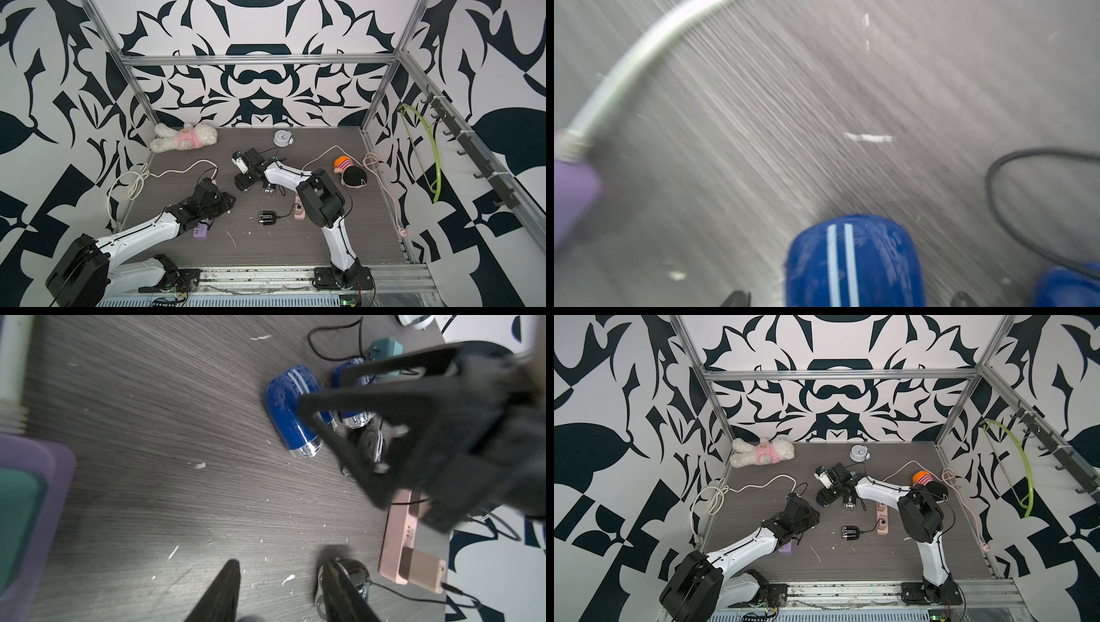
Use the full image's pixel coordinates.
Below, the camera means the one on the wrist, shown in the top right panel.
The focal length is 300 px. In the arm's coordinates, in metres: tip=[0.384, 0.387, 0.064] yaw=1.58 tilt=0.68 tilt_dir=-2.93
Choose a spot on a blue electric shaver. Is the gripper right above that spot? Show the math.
Blue electric shaver: pixel (858, 272)
Spot straight below the gripper: (869, 292)
Error right in the image ≈ -0.004 m
Error up in the image ≈ 0.006 m
Image right, in the arm's axes = (cos(yaw), sin(yaw)) = (cos(1.58), sin(1.58)) = (-0.009, 1.000)
Image up, in the arm's axes = (-sin(yaw), cos(yaw)) = (-1.000, -0.009)
Move = error right · image right + error up · image up = -0.004 · (-0.009, 1.000) + 0.006 · (-1.000, -0.009) = (-0.006, -0.004) m
New position = tip + move = (0.384, 0.387) + (-0.006, -0.004) = (0.378, 0.383) m
Length of the move = √((-0.006)² + (-0.004)²) = 0.007 m
Lined up (within 0.02 m)? 0.007 < 0.02, so yes
